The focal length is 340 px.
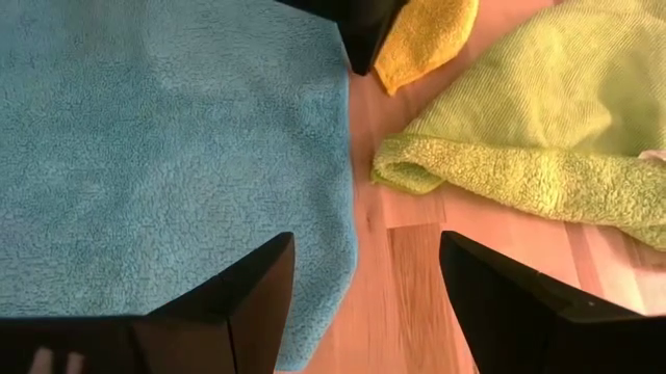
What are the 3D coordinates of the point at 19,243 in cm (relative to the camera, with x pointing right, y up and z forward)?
(-19.5, -3.3, 20.2)

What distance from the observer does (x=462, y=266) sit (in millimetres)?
90

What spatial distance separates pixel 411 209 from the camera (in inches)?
9.30

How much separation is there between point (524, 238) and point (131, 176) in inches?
10.72

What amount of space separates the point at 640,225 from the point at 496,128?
11.7cm

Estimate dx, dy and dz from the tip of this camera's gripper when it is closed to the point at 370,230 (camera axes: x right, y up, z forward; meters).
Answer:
(0.010, -0.010, 0.122)

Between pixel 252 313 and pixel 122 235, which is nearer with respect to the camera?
pixel 252 313

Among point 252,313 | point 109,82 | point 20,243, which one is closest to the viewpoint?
point 252,313

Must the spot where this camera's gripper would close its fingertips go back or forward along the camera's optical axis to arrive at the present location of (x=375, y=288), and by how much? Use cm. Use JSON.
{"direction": "forward", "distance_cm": 11.3}

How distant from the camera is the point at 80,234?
0.681 ft

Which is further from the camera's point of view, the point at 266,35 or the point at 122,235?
the point at 266,35

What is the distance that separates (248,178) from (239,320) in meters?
0.174

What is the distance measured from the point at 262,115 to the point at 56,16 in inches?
6.45

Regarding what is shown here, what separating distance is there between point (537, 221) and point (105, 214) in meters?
0.293

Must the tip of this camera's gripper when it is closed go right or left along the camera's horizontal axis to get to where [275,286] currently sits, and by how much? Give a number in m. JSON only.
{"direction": "left", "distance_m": 0.027}

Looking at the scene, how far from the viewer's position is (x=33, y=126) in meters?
0.219

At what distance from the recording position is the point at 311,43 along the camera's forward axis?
0.837ft

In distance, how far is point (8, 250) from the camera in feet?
0.660

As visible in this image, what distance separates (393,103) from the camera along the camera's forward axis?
253 mm

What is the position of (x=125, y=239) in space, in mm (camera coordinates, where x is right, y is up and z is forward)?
(-135, -32, 210)

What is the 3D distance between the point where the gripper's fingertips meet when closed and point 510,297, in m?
0.047

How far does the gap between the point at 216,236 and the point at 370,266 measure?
0.335ft

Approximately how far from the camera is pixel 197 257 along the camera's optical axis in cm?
21.2

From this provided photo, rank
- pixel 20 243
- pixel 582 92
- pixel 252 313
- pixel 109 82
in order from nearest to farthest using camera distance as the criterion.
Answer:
pixel 252 313 → pixel 20 243 → pixel 109 82 → pixel 582 92

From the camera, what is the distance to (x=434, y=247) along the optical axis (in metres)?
0.232

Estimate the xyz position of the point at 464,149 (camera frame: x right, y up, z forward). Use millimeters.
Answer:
(79, 25, 214)

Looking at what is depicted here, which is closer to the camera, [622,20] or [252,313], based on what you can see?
[252,313]
